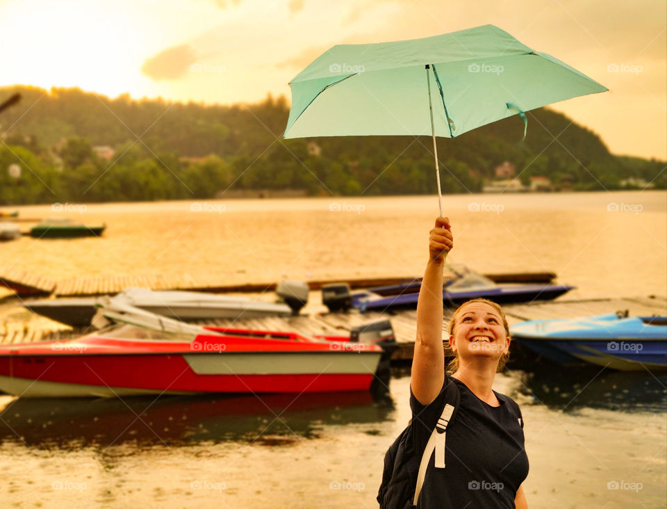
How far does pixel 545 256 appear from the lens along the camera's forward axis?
169 ft

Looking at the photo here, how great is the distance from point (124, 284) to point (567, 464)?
16752 millimetres

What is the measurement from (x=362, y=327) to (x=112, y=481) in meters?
5.19

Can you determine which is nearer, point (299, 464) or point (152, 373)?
point (299, 464)

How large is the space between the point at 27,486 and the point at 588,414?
8360 millimetres

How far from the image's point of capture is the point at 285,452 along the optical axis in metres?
9.20

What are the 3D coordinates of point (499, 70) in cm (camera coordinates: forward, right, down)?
(349, 86, -95)

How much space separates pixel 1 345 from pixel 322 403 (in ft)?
18.4

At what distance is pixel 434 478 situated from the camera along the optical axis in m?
2.53

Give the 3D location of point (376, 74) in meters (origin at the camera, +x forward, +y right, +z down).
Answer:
(3.54, 0.23, -0.95)

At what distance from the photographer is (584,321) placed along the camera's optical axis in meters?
13.3

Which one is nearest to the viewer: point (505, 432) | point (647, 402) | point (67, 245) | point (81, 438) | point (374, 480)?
point (505, 432)

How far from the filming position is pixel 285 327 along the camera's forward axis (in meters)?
14.6

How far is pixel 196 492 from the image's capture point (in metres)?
7.79

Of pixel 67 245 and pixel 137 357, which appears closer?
pixel 137 357

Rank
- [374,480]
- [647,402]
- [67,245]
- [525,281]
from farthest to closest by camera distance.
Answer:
[67,245] → [525,281] → [647,402] → [374,480]

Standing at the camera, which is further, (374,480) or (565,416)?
(565,416)

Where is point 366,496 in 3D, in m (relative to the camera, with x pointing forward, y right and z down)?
(7.71, 0.38, 2.77)

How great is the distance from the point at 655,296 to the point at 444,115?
18194 mm

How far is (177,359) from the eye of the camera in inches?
448

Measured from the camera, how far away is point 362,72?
3.11 meters

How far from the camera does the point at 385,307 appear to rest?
16.8 metres

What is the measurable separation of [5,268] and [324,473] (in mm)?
20173
